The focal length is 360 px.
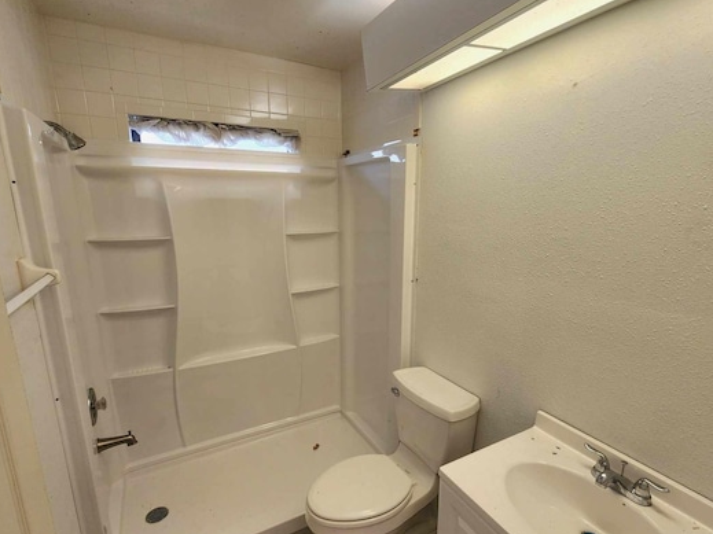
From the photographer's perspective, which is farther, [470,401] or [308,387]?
[308,387]

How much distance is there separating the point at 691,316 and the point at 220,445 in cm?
236

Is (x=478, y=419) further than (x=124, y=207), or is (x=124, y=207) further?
(x=124, y=207)

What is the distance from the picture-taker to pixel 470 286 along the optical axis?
1.44 metres

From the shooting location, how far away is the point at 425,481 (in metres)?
1.45

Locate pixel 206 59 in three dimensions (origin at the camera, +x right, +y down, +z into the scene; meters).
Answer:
(-0.78, -1.08, 1.98)

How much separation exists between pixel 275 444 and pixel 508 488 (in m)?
1.69

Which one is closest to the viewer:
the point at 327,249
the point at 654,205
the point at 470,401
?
the point at 654,205

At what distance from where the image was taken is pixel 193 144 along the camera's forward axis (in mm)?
2050

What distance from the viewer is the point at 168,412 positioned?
209 centimetres

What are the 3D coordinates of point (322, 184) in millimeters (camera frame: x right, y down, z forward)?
(-216, -518, 2353)

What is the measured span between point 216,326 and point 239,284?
0.93ft

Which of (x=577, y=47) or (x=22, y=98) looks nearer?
(x=577, y=47)

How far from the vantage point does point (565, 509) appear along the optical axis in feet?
3.28

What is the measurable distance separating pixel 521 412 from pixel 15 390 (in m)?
1.35

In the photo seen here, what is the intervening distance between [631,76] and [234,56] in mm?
1859

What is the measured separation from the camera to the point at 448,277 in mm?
1547

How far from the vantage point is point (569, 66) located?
1.06 metres

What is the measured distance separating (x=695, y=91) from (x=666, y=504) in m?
1.00

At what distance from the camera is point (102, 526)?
1.35 meters

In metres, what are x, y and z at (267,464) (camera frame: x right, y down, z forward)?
(-0.53, 1.18, 2.09)

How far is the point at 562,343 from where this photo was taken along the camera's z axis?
3.66 ft

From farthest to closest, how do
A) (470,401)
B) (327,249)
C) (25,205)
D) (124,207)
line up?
(327,249) → (124,207) → (470,401) → (25,205)
